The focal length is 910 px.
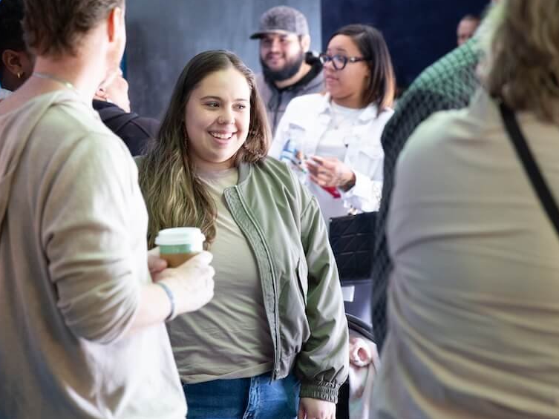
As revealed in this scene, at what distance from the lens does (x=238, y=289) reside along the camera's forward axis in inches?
83.8

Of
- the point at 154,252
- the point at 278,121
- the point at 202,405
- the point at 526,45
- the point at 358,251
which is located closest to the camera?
the point at 526,45

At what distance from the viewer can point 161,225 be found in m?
2.18

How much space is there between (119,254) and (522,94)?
577 millimetres

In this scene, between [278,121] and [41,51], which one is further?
[278,121]

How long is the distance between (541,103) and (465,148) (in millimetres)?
108

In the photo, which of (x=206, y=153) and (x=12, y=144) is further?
(x=206, y=153)

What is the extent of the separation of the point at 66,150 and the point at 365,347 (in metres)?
1.63

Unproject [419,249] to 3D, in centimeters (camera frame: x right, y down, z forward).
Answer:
(19, 5, 124)

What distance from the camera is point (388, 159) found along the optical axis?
1.67m

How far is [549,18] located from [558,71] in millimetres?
67

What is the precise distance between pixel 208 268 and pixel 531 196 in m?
0.56

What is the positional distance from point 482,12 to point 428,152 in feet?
1.27

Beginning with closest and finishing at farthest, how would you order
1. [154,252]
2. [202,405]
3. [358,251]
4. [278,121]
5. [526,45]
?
[526,45]
[154,252]
[202,405]
[358,251]
[278,121]

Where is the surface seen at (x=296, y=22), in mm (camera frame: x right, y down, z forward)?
(102, -1116, 5434)

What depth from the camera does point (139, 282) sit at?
130cm

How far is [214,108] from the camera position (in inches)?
89.1

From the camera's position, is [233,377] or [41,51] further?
[233,377]

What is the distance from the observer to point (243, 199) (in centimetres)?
220

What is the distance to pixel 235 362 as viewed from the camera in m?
2.11

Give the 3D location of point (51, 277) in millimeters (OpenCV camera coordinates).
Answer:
(-323, 97, 1278)

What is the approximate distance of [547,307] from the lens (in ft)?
3.74

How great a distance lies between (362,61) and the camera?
405 centimetres
